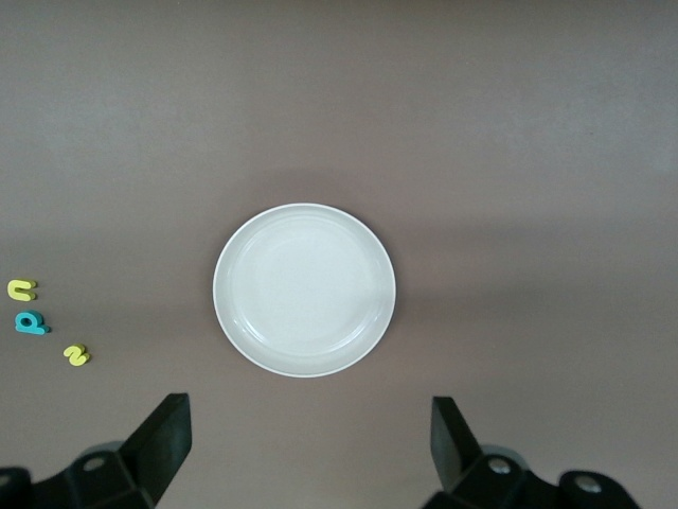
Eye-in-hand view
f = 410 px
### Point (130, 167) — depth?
0.436m, roughly.

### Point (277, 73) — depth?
0.423m, roughly.

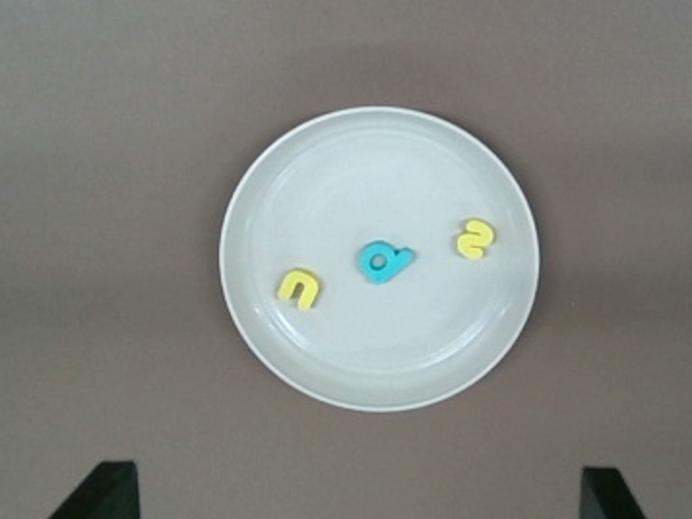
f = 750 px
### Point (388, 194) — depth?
0.477m, roughly.

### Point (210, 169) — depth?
0.487m, roughly.

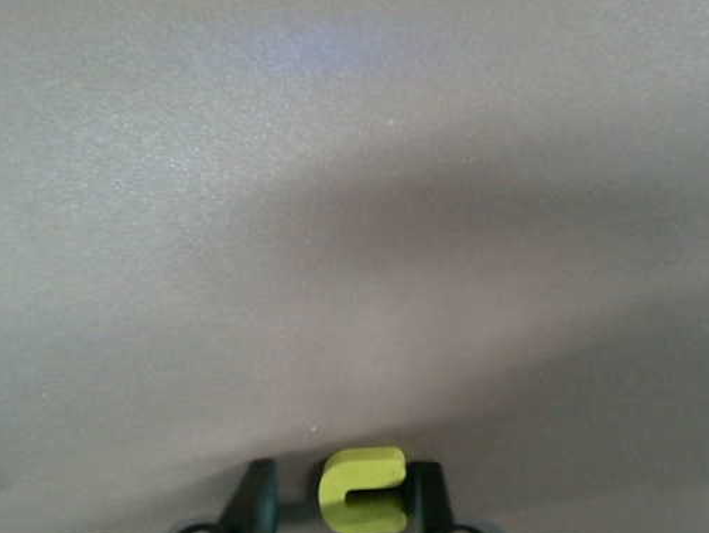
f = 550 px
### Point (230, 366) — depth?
0.151m, roughly.

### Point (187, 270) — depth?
0.147m, roughly.

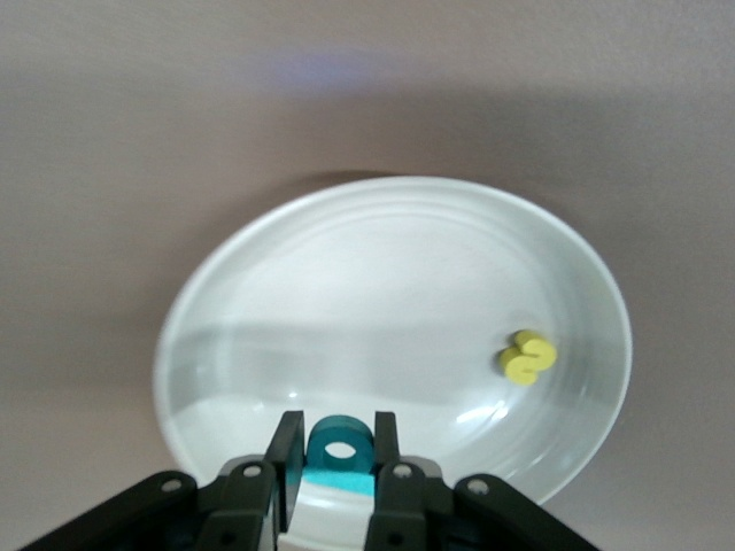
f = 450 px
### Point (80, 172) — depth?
0.165m, roughly.

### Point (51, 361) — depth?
0.199m, roughly.

